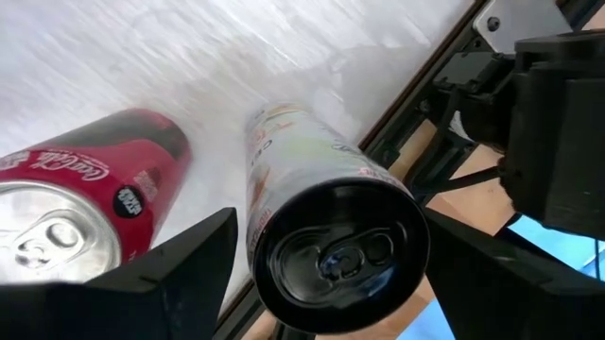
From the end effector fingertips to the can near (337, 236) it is 14 mm.
